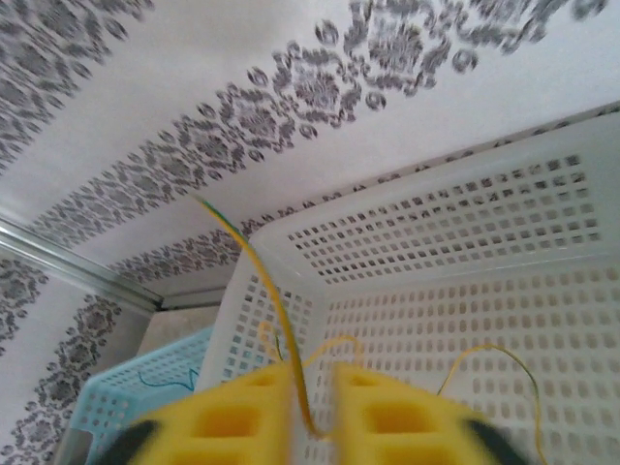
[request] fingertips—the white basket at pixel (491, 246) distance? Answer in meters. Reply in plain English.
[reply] Distance from the fingertips to the white basket at pixel (491, 246): 0.261 metres.
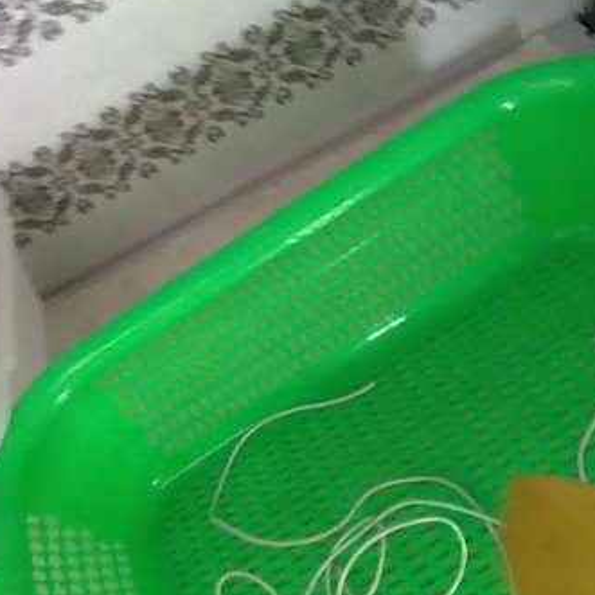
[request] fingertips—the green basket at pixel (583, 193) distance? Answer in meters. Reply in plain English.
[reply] Distance from the fingertips to the green basket at pixel (583, 193): 0.340 metres.
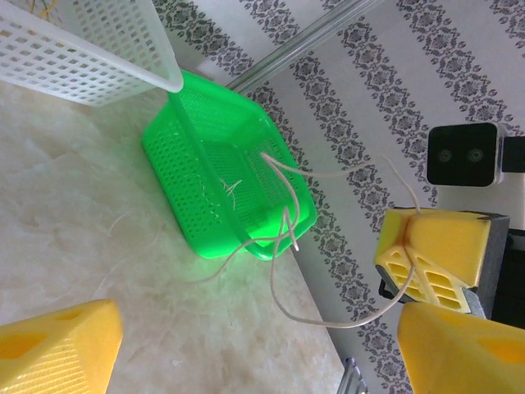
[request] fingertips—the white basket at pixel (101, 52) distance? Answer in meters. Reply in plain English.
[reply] Distance from the fingertips to the white basket at pixel (101, 52): 0.262 metres.
